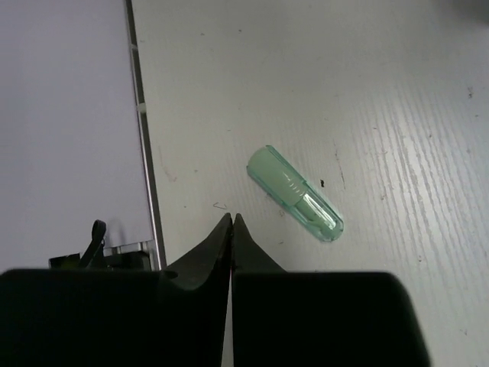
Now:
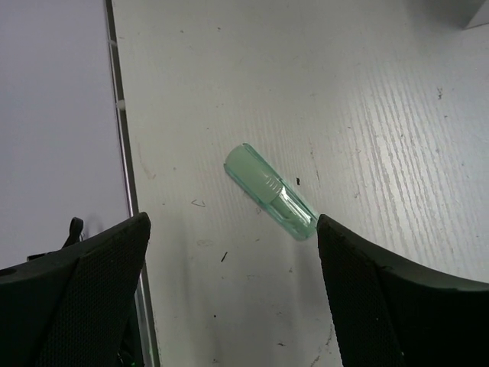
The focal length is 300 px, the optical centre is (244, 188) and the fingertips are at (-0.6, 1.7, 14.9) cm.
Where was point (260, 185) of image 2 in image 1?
[283, 188]
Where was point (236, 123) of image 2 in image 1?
[258, 125]
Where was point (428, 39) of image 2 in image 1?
[457, 37]
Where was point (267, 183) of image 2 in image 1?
[291, 185]
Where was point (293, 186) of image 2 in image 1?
[318, 188]
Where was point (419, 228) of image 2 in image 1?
[450, 230]
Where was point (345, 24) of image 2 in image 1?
[370, 23]
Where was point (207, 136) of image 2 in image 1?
[229, 138]
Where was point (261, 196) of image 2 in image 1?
[285, 198]
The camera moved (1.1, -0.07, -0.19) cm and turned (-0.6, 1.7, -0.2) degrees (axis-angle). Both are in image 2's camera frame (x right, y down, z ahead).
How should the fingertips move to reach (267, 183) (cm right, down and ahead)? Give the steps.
Match in image 1: (291, 185)
Lens distortion: small
With the camera's turn undone = (291, 185) rotated by (0.6, -1.7, 0.2) degrees = (282, 182)
Shift in x = 282 - 267 = 15 px
Pixels from centre = 282 - 244 = 38 px
Depth = (focal length * move right - pixels from centre * move ahead) / shift = (300 * 1.1 - 38 * (-0.19)) / 15 = (330 - (-7.22)) / 15 = 337.22 / 15 = 22.5 cm
Right of the camera = (x - centre x) * depth / focal length = (267 - 244) * 22.5 / 300 = 1.7 cm
Down from the camera = (y - centre y) * depth / focal length = (183 - 188) * 22.5 / 300 = -0.4 cm
From the fingertips = (right, down, depth) - fingertips = (1.7, -0.4, 22.5) - (-0.6, 1.7, 14.9) = (2.3, -2.1, 7.6) cm
Would closing now pinch that exact spot? no
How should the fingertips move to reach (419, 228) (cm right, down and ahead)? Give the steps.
Match in image 1: (450, 230)
Lens distortion: small
With the camera's turn undone = (450, 230) rotated by (0.6, -1.7, 0.2) degrees = (437, 227)
Shift in x = 437 - 419 = 18 px
Pixels from centre = 437 - 244 = 193 px
Depth = (focal length * move right - pixels from centre * move ahead) / shift = (300 * 1.1 - 193 * (-0.19)) / 18 = (330 - (-36.67)) / 18 = 366.67 / 18 = 20.4 cm
Right of the camera = (x - centre x) * depth / focal length = (419 - 244) * 20.4 / 300 = 11.9 cm
Down from the camera = (y - centre y) * depth / focal length = (228 - 188) * 20.4 / 300 = 2.7 cm
From the fingertips = (right, down, depth) - fingertips = (11.9, 2.7, 20.4) - (-0.6, 1.7, 14.9) = (12.5, 1.0, 5.5) cm
Would closing now pinch that exact spot? no
